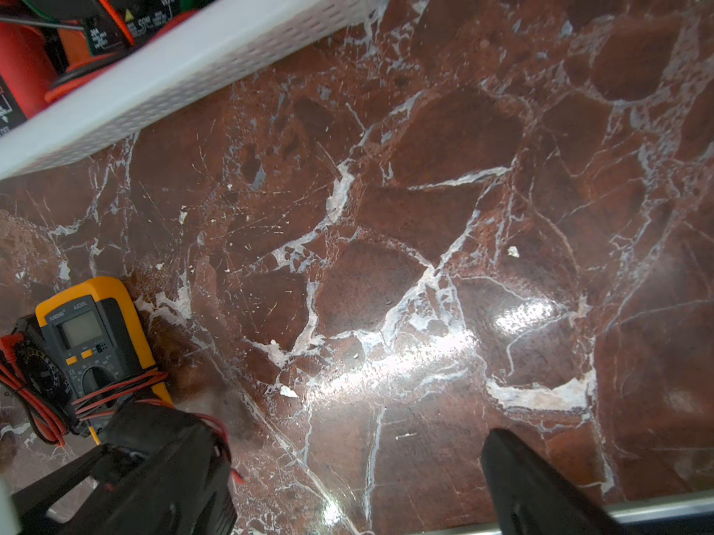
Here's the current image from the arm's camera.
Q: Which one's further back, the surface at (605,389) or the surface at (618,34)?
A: The surface at (605,389).
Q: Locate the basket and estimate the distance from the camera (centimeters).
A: (157,88), 10.5 centimetres
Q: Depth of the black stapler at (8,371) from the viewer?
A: No black stapler visible.
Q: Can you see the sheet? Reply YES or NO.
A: NO.
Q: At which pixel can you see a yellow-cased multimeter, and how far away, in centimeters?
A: (96,334), 24.5 centimetres
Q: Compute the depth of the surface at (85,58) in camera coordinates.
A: About 17.9 centimetres.
